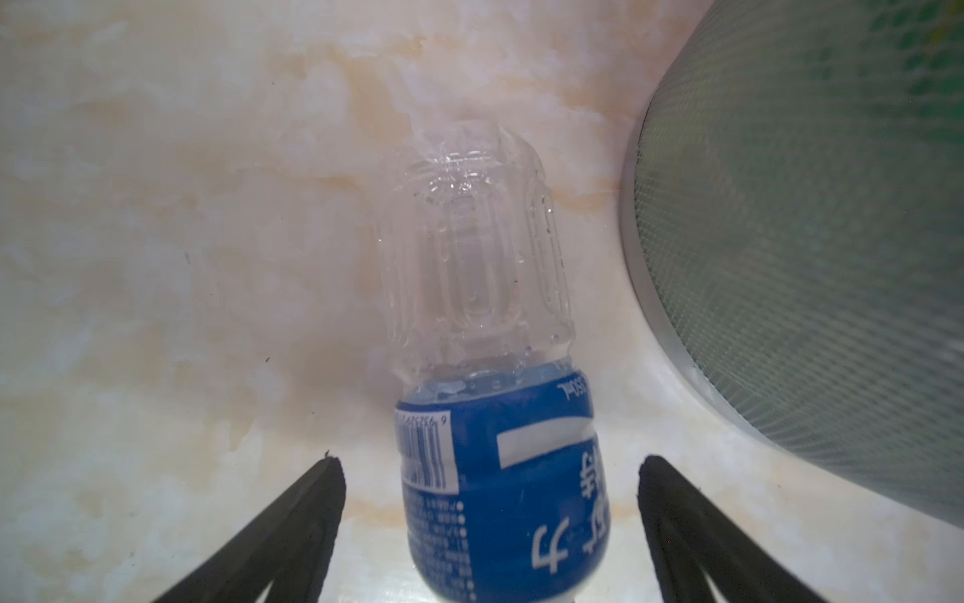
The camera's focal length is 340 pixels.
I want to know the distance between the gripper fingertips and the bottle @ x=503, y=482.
15 mm
